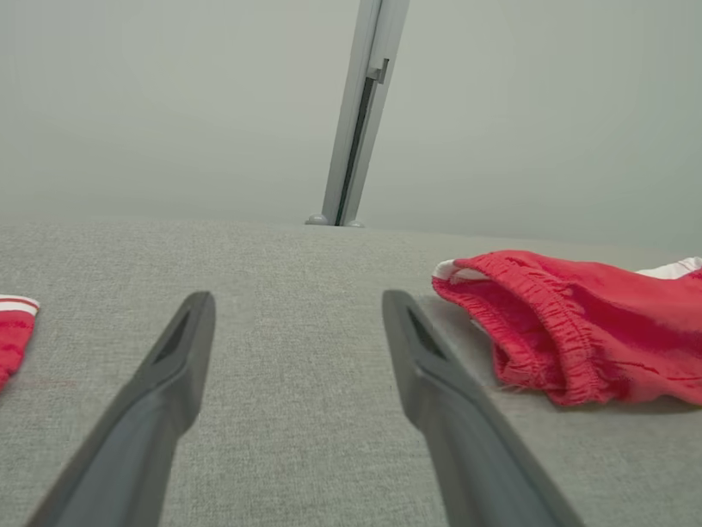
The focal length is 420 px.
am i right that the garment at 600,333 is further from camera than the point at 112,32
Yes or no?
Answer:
No
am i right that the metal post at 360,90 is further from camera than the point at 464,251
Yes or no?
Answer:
Yes
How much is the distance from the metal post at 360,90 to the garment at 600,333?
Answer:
52.9 centimetres
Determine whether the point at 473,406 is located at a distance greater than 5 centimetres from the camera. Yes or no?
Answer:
Yes
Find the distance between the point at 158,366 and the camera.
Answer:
7.7 centimetres
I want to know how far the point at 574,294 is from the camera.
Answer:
25.7 centimetres
